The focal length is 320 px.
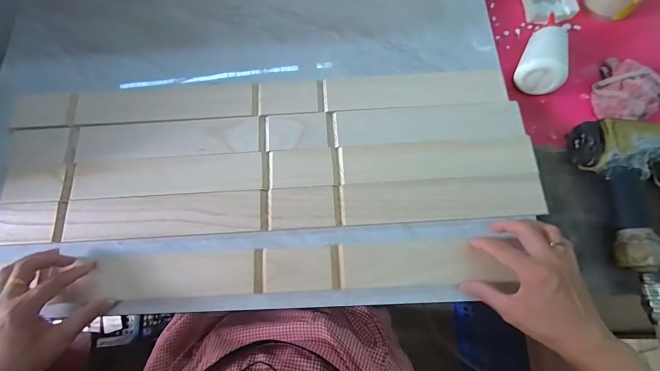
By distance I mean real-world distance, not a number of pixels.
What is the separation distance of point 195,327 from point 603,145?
605mm

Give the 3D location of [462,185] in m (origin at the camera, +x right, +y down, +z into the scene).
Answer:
(0.179, 0.000, 0.436)

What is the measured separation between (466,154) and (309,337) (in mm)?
333

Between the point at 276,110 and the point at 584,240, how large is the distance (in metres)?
0.46

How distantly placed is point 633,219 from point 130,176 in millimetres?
668

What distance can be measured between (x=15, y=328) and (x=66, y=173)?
0.21 meters

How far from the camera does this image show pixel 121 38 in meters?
0.54

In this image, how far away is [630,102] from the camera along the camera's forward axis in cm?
47.5

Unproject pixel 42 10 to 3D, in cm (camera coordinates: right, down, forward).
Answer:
(-50.3, -30.6, 55.0)

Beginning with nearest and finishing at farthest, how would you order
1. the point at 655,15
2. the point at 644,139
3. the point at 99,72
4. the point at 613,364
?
the point at 613,364 < the point at 644,139 < the point at 99,72 < the point at 655,15

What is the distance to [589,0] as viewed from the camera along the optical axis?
0.56 m

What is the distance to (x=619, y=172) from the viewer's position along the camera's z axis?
0.42 m

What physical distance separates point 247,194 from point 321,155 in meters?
0.12

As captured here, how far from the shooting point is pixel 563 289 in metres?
0.32

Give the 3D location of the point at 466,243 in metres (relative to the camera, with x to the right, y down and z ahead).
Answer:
(0.180, 0.076, 0.425)

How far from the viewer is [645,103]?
0.47 metres

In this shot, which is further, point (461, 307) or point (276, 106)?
point (461, 307)

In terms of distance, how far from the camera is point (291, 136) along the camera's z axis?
466mm

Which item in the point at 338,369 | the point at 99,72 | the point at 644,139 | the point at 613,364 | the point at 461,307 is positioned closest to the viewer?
the point at 613,364

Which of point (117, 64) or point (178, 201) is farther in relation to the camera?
point (117, 64)

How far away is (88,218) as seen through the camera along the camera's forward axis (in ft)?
1.40

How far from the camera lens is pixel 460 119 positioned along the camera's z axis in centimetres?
48.3

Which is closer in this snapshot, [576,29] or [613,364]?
[613,364]
